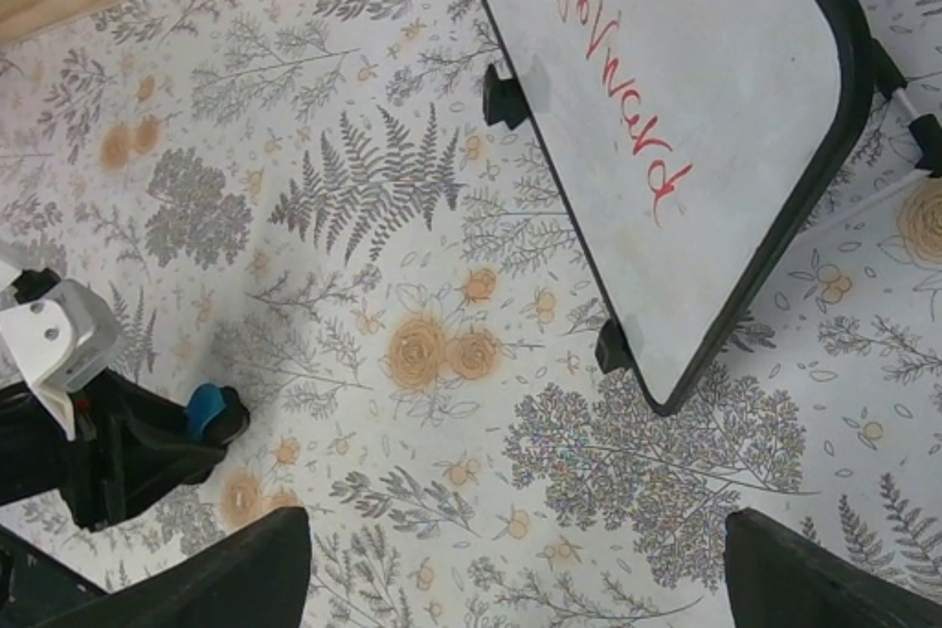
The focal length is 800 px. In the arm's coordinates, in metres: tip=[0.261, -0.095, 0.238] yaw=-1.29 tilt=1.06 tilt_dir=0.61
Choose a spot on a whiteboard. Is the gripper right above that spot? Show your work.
Whiteboard: pixel (698, 83)
Where the gripper would land: (785, 514)
Offset right in the picture ≈ 0.011 m, after correcting for the viewing angle (in raw pixels, the point is left of the landing spot)
Offset up in the picture ≈ 0.124 m
Picture right, in the arm's axes = (cos(yaw), sin(yaw)) = (cos(-1.29), sin(-1.29)) = (0.277, -0.961)
Picture up, in the arm's axes = (-sin(yaw), cos(yaw)) = (0.961, 0.277)
Move = offset right · picture right + offset up · picture up = 0.011 · (0.277, -0.961) + 0.124 · (0.961, 0.277) = (0.122, 0.024) m
Goal = tip + move = (0.261, -0.095) + (0.122, 0.024) = (0.383, -0.071) m
Length of the move = √(0.122² + 0.024²) = 0.124 m
Lined up (within 0.02 m)? 0.124 ≥ 0.02, so no
